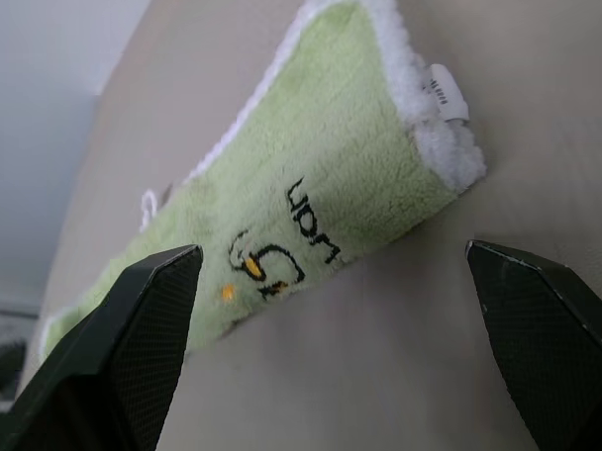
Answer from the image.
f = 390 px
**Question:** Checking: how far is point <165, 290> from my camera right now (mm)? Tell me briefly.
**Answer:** By my estimate, point <165, 290> is 76 millimeters from the camera.

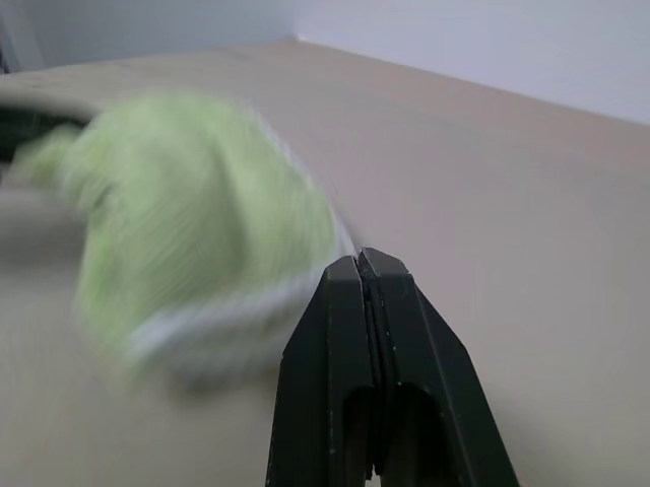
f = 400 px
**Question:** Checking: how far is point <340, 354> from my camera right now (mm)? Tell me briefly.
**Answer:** By my estimate, point <340, 354> is 62 millimeters from the camera.

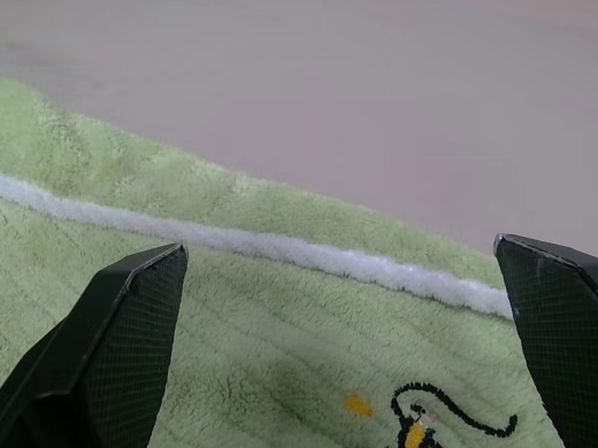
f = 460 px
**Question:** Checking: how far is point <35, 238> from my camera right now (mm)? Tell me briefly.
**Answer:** By my estimate, point <35, 238> is 175 millimeters from the camera.

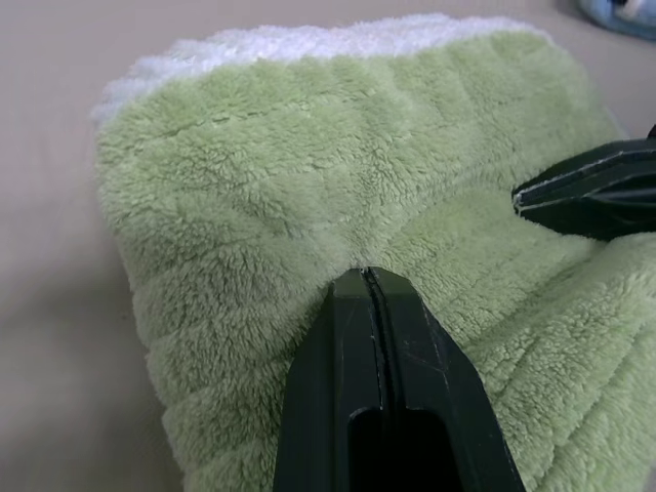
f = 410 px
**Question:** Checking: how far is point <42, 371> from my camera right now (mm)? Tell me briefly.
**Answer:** By my estimate, point <42, 371> is 86 millimeters from the camera.

